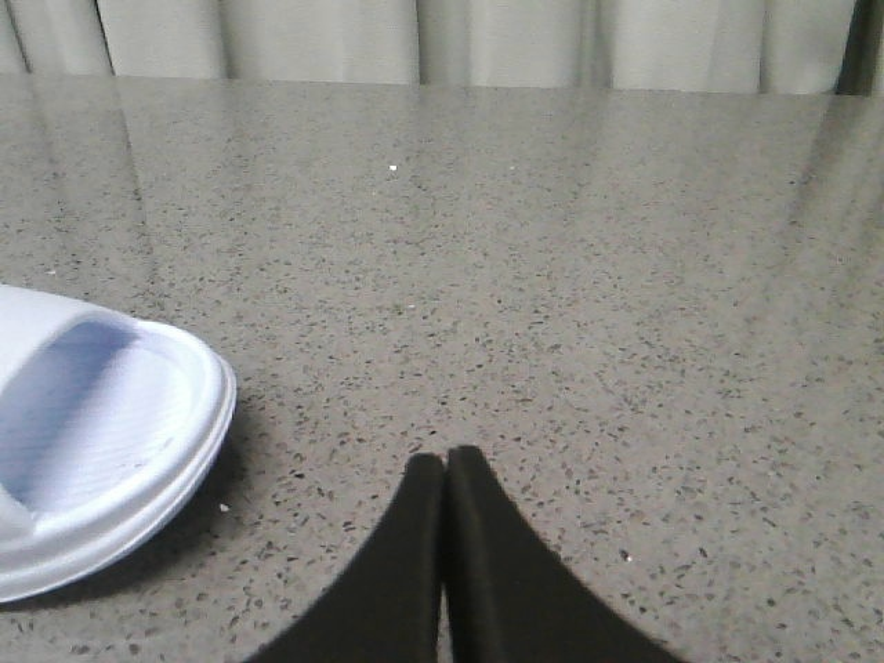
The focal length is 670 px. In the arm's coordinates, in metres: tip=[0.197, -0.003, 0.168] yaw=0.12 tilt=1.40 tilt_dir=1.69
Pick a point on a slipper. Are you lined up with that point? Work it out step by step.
Slipper: at (95, 441)
Going straight down, the gripper lands: below the picture
Offset right in the picture ~ -0.095 m
Offset up in the picture ~ 0.059 m
Picture right, in the arm's axes = (cos(yaw), sin(yaw)) = (cos(0.12), sin(0.12)) = (0.993, 0.120)
Picture up, in the arm's axes = (-sin(yaw), cos(yaw)) = (-0.120, 0.993)
Move = offset right * picture right + offset up * picture up = -0.095 * (0.993, 0.120) + 0.059 * (-0.120, 0.993) = (-0.101, 0.047) m
Goal = tip + move = (0.197, -0.003) + (-0.101, 0.047) = (0.096, 0.044) m
Length of the move = sqrt((-0.101)**2 + 0.047**2) = 0.111 m
Lined up (within 0.02 m)? 0.111 >= 0.02, so no
